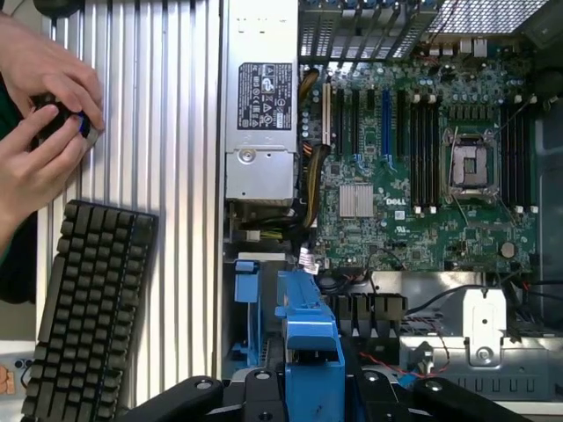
[request] To put the black keyboard @ (104,246) at the image centre by sliding the object itself, should it move left or right?
[reply] Right
[request] Which way should I slide the picture under the crop box to centre the black keyboard @ (104,246), right or left?
[reply] Right
[request] If someone accidentally deleted half the image and the green motherboard @ (391,195) survived, which half went, left or right?
[reply] Left
[request] If this photo were flipped left-to-right, on which side would the green motherboard @ (391,195) appear, right or left?
[reply] Left
